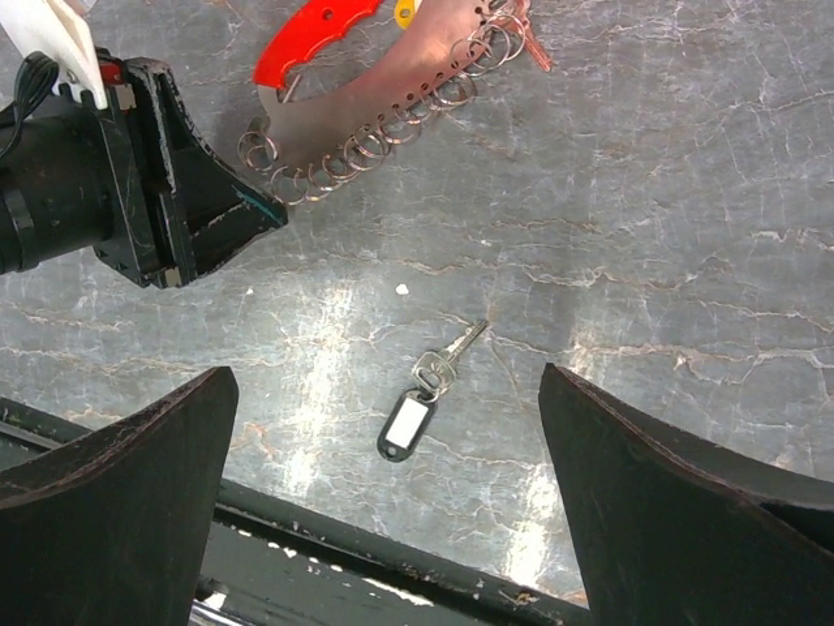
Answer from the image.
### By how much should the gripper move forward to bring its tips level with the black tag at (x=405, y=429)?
7.7 centimeters

